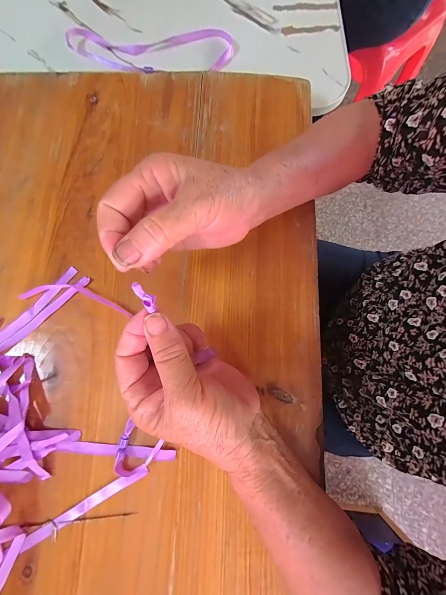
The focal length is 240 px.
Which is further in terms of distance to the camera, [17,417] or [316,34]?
[316,34]

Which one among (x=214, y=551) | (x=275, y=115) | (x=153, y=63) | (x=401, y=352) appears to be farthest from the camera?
(x=153, y=63)

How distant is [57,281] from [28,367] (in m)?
0.094

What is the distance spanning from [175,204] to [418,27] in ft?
3.467

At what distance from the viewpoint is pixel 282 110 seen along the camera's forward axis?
1.029 ft

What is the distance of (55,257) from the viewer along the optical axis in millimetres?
276

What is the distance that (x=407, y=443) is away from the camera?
0.866 ft

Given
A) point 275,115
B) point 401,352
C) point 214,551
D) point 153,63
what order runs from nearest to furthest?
point 214,551 < point 401,352 < point 275,115 < point 153,63

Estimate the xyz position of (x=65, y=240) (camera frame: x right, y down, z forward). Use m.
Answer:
(-0.179, -0.064, 0.278)

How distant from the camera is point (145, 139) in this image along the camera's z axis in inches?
11.96

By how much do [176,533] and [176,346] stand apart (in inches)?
7.75

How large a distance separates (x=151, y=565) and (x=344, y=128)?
444 mm

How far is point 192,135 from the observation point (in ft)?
0.994

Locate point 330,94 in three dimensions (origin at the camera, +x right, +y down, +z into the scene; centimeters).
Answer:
(16.1, -30.3, 36.5)

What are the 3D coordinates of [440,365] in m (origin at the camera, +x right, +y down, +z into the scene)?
(0.205, 0.064, 0.231)

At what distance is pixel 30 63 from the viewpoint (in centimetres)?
39.0

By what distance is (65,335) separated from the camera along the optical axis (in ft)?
0.852

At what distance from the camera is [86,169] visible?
0.973 feet

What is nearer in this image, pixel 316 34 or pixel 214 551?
pixel 214 551

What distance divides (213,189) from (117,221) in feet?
0.209

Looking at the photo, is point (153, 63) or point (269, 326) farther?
point (153, 63)

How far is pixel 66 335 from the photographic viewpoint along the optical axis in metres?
0.260

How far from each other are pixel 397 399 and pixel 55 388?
1.171ft
